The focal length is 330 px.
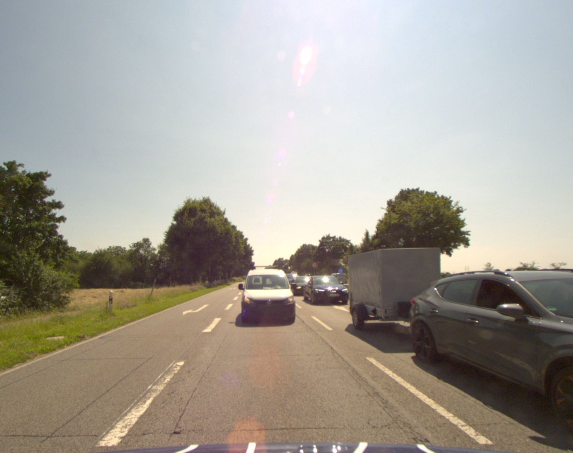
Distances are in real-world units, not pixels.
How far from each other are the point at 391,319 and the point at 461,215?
34673mm

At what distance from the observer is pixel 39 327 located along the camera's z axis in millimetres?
9909

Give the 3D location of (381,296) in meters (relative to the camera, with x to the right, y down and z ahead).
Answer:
(2.18, 1.66, 7.78)

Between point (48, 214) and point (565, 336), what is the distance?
93.7 ft

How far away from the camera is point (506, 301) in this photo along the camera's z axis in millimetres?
4158

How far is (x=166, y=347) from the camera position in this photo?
712cm

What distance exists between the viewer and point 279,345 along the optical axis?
7.42 m

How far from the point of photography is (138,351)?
6853 millimetres

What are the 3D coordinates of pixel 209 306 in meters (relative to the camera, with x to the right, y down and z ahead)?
(-4.14, 4.23, 16.63)

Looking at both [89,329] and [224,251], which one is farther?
[224,251]

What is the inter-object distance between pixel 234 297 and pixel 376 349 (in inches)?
663

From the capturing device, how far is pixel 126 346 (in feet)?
23.6

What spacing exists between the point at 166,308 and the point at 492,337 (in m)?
14.5

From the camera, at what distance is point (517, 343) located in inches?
143

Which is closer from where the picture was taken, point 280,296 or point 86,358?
point 86,358

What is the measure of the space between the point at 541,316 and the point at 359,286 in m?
4.78

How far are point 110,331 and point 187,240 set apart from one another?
37464 millimetres

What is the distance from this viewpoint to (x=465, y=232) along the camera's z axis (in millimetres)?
37908

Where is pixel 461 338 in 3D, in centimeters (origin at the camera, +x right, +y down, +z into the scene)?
(228, 149, 442)

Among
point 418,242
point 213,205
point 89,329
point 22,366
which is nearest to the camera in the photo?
point 22,366

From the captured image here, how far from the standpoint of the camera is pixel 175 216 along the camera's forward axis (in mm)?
48326

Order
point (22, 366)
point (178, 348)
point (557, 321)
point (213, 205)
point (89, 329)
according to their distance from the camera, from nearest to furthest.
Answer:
point (557, 321), point (22, 366), point (178, 348), point (89, 329), point (213, 205)

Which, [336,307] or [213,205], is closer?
[336,307]
